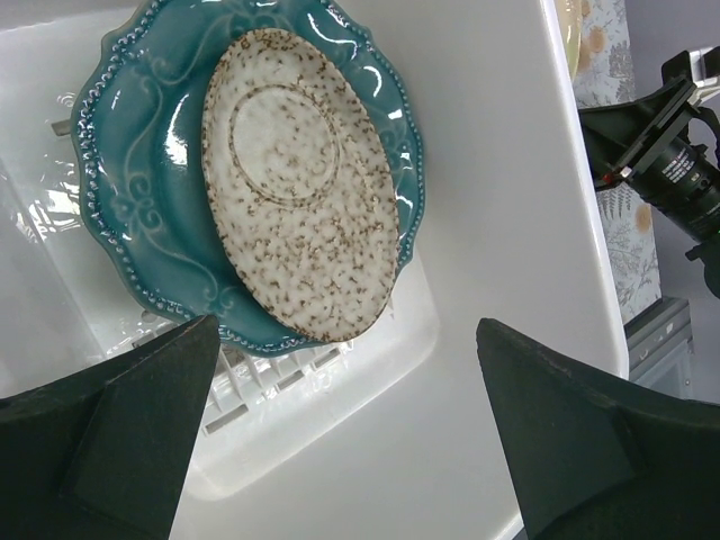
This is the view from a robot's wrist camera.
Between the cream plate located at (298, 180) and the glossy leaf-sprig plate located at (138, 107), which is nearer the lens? glossy leaf-sprig plate
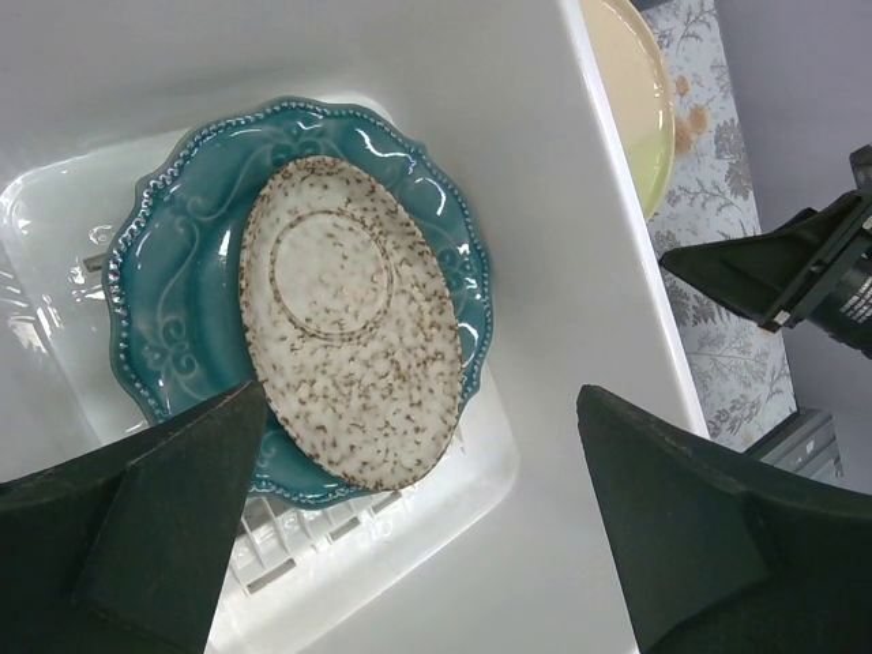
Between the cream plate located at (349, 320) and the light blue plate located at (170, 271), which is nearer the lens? light blue plate
